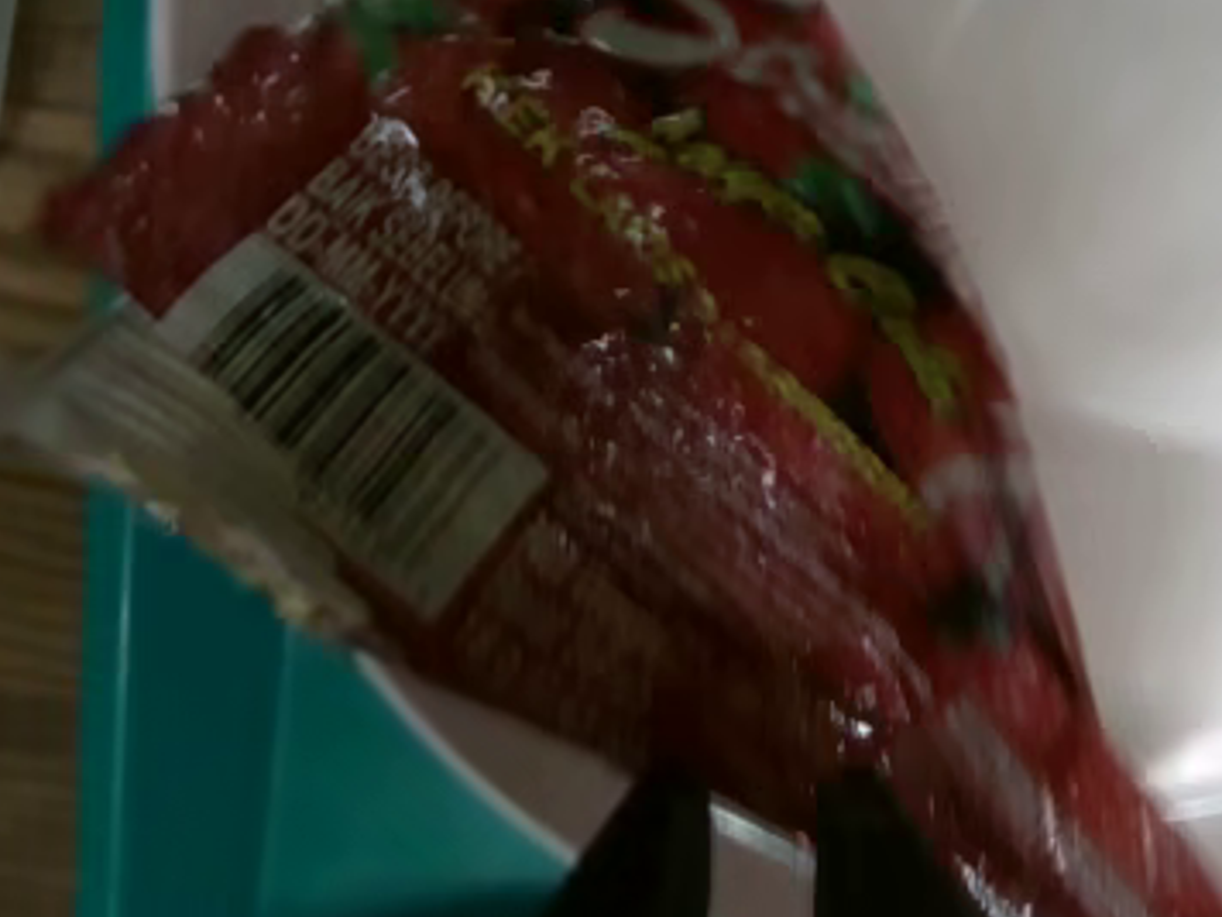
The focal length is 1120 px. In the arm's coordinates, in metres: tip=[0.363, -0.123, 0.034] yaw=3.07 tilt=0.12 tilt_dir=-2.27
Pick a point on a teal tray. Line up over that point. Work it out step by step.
Teal tray: at (317, 891)
Where the gripper would land: (752, 780)
Offset right in the picture ≈ -0.056 m
Offset up in the picture ≈ -0.047 m
Picture right, in the arm's axes = (cos(yaw), sin(yaw)) = (cos(3.07), sin(3.07)) = (-0.997, 0.072)
Picture up, in the arm's axes = (-sin(yaw), cos(yaw)) = (-0.072, -0.997)
Move = offset right × picture right + offset up × picture up = -0.056 × (-0.997, 0.072) + (-0.047) × (-0.072, -0.997) = (0.059, 0.043) m
Target = tip + move = (0.363, -0.123) + (0.059, 0.043) = (0.422, -0.080) m
Length of the move = √(0.059² + 0.043²) = 0.073 m
Lined up before the move (within 0.02 m)? 0.073 ≥ 0.02, so no
